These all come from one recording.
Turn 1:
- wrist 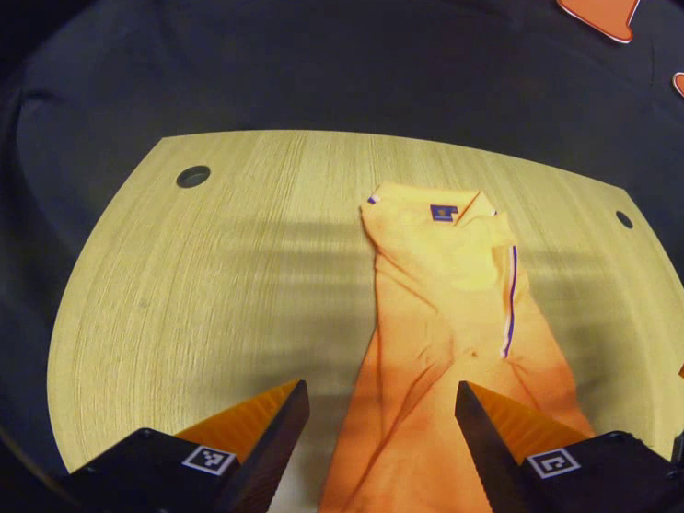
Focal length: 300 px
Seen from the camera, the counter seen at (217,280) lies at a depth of 0.306 metres.
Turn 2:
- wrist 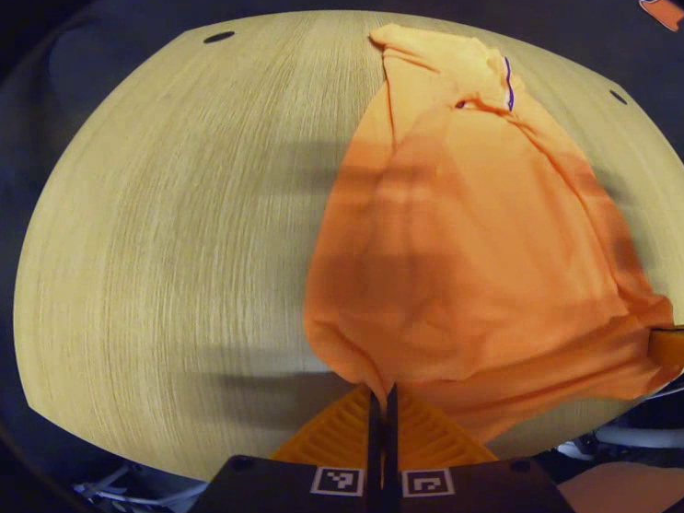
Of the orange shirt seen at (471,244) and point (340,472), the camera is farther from the orange shirt seen at (471,244).
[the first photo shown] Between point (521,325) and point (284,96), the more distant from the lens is point (284,96).
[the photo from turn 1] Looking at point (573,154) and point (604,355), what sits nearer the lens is point (604,355).
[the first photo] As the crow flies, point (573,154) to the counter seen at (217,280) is 0.722 metres.
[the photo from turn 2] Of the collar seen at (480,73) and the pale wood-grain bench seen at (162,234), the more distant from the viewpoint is the collar.
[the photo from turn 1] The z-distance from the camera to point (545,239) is 0.373 metres.
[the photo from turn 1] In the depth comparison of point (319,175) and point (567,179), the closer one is point (319,175).
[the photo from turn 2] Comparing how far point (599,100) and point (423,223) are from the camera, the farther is point (599,100).
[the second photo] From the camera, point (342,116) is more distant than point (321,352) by 0.080 metres.
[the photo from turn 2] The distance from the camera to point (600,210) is 0.191 metres.
